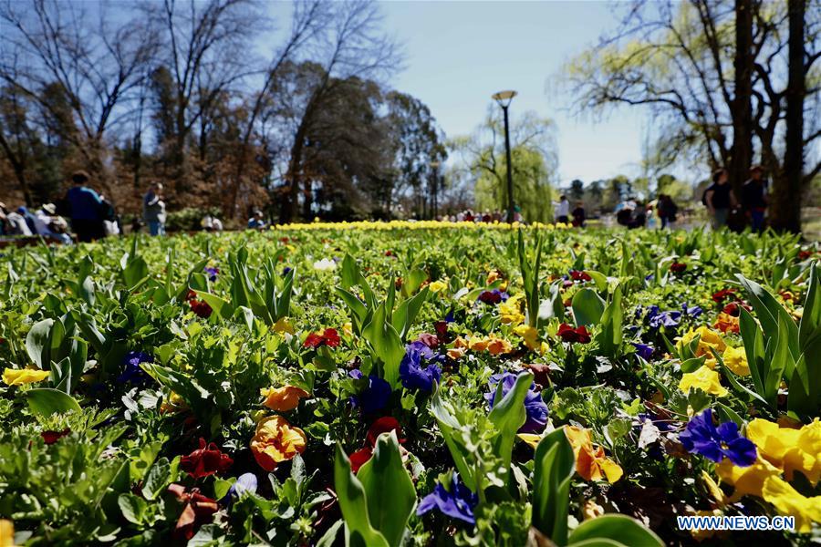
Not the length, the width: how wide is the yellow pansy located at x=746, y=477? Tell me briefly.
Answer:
Probably around 0.054 m.
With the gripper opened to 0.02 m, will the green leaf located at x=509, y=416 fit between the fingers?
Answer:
No
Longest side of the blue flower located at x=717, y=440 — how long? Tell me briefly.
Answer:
About 0.064 m.
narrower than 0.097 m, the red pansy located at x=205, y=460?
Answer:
Yes
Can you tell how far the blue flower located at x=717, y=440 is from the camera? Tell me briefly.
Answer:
About 0.483 m from the camera.
